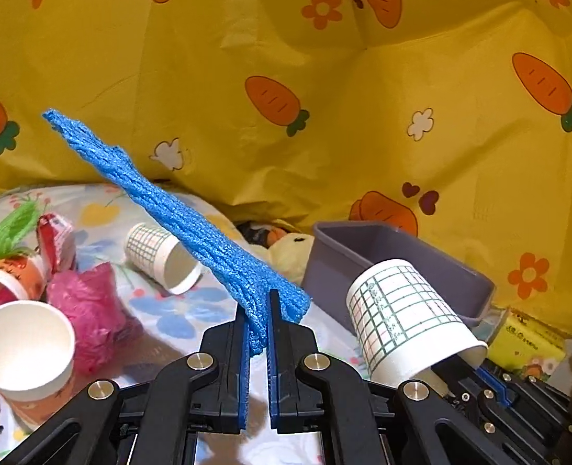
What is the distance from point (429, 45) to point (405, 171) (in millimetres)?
266

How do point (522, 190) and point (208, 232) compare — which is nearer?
point (208, 232)

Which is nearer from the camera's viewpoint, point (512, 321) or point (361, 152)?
point (512, 321)

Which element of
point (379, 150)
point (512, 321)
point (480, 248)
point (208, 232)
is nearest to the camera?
point (208, 232)

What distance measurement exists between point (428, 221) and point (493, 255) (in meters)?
0.153

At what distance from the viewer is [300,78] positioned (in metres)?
0.593

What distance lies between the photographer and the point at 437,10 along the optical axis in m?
0.433

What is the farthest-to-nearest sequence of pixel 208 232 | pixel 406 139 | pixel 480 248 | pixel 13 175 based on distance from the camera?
pixel 406 139 → pixel 480 248 → pixel 13 175 → pixel 208 232

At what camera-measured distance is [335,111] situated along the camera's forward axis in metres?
0.663

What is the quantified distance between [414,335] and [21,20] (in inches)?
23.51

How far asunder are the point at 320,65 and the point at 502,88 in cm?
37.0

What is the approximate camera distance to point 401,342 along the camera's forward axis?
14.0 centimetres

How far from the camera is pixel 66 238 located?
261mm

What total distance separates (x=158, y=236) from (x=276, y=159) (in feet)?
1.340

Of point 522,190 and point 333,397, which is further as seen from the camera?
point 522,190

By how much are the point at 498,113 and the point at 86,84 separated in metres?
0.667

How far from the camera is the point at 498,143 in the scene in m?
0.460

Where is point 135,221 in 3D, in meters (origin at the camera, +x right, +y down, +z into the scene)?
(-0.212, -0.014, 0.413)

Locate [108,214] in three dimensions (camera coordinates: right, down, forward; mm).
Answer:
(-257, -24, 411)

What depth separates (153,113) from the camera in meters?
0.414

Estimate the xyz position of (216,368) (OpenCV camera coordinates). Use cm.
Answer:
(-1.7, 3.5, 7.6)

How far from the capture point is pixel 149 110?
40.6cm

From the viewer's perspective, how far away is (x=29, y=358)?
0.127 meters
